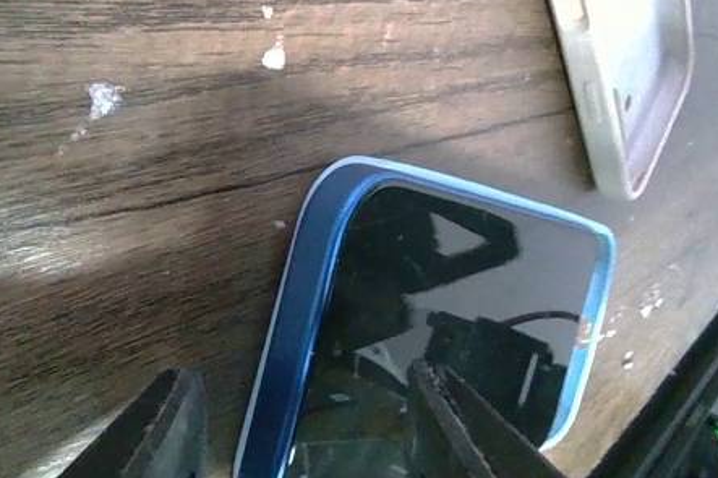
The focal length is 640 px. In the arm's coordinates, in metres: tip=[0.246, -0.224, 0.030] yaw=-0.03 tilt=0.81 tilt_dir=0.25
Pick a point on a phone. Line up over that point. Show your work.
Phone: pixel (414, 264)
Where the gripper would land: (211, 351)
Offset right in the image: about 0.043 m
Offset up in the image: about 0.007 m
Image right, in the arm's axes = (cos(yaw), sin(yaw)) = (cos(-0.03), sin(-0.03)) = (1.000, -0.030)
Image up, in the arm's axes = (-sin(yaw), cos(yaw)) = (0.030, 1.000)
Move = offset right * image right + offset up * image up = 0.043 * (1.000, -0.030) + 0.007 * (0.030, 1.000) = (0.043, 0.006) m
Goal = tip + move = (0.246, -0.224) + (0.043, 0.006) = (0.289, -0.218) m
Length of the move = sqrt(0.043^2 + 0.006^2) = 0.043 m
Already lined up (within 0.02 m)? 0.043 >= 0.02, so no
